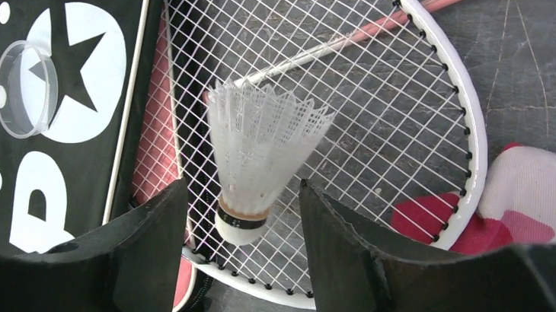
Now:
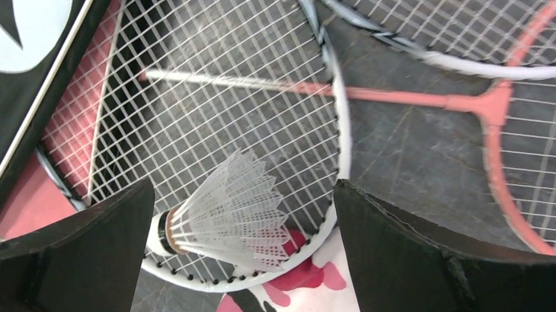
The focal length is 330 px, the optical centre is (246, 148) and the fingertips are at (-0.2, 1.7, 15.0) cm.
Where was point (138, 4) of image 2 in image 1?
[182, 33]
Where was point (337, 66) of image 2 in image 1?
out of view
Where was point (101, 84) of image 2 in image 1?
[171, 118]
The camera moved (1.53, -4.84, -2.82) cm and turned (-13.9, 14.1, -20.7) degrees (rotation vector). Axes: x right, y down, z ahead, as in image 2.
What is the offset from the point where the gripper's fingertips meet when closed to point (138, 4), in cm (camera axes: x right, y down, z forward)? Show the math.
In image 1: (182, 33)
Lens distortion: small
With the camera's turn undone = (182, 33) rotated by (13.9, -14.1, 20.7) degrees = (150, -115)
Shift in y = -115 - 4 = -119 px
Pixels from centre = -115 - 148 = -263 px
Depth = (focal length * move down - pixels from centre * move ahead) / shift = (330 * (-4.84) - (-263) * (-2.82)) / (-119) = (-1597.2 - 741.66) / (-119) = -2338.86 / (-119) = 19.7 cm
Right of the camera = (x - centre x) * depth / focal length = (138 - 246) * 19.7 / 330 = -6.4 cm
Down from the camera = (y - centre y) * depth / focal length = (4 - 148) * 19.7 / 330 = -8.6 cm
From the fingertips = (right, down, depth) - fingertips = (-6.4, -8.6, 19.7) - (-0.2, 1.7, 15.0) = (-6.2, -10.3, 4.7) cm
Between the fingers? no
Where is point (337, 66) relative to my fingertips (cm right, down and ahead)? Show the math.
In image 1: out of view, so can't triangulate
Depth ≈ 18.7 cm
Right of the camera = (x - centre x) * depth / focal length = (337 - 246) * 18.7 / 330 = 5.2 cm
Down from the camera = (y - centre y) * depth / focal length = (66 - 148) * 18.7 / 330 = -4.6 cm
From the fingertips = (right, down, depth) - fingertips = (5.2, -4.6, 18.7) - (-0.2, 1.7, 15.0) = (5.4, -6.3, 3.7) cm
Between the fingers? no
